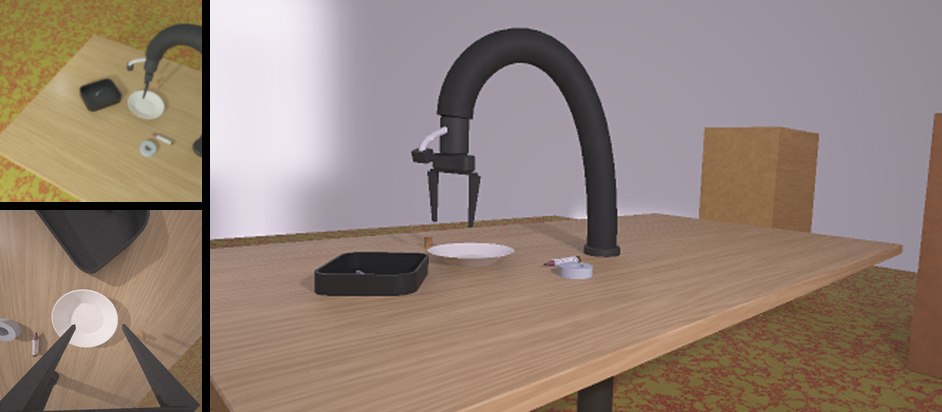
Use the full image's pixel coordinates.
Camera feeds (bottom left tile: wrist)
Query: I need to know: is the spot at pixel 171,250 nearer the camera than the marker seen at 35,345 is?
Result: Yes.
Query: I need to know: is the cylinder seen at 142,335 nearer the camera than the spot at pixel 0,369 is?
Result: Yes.
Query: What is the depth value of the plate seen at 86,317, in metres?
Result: 0.227 m, roughly.
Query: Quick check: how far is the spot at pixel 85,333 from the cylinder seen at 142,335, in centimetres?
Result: Around 18.3 cm.
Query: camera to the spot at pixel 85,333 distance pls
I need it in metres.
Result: Around 0.248 m.
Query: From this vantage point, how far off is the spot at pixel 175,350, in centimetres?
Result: 30.5 cm, roughly.
